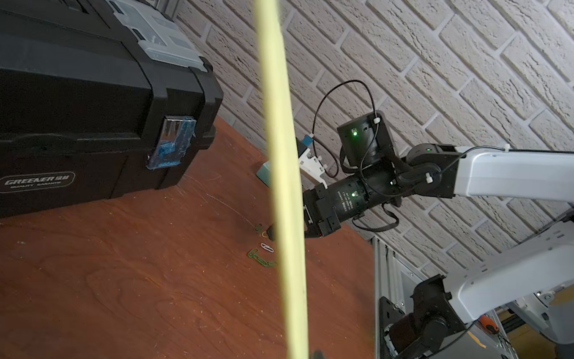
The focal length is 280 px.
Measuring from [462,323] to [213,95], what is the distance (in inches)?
18.77

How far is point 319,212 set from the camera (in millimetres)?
413

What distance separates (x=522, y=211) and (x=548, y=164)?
1.290ft

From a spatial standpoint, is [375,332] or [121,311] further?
[375,332]

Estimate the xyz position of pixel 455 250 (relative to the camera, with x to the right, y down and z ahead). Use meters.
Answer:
(0.451, 0.178, 0.713)

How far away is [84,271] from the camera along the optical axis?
1.027 feet

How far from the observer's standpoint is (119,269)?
33.3cm

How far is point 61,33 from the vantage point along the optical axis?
0.26m

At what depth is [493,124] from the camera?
59.0 cm

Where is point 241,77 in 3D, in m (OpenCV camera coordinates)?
(-0.106, -0.228, 0.715)

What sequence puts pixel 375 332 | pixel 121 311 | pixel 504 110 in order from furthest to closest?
pixel 504 110 → pixel 375 332 → pixel 121 311

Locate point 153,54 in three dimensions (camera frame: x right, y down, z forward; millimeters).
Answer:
(-142, -125, 331)

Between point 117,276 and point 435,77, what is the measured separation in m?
0.65

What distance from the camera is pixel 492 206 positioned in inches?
25.70

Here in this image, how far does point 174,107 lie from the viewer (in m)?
0.34

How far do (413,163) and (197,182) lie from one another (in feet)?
1.16

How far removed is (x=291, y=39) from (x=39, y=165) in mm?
523

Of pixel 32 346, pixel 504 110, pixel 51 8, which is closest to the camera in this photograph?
pixel 32 346

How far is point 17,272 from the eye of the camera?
0.924 feet

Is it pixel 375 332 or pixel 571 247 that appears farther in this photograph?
pixel 375 332

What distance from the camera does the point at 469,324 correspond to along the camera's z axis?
16.08 inches

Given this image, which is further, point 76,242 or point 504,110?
point 504,110

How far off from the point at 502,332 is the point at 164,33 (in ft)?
3.76
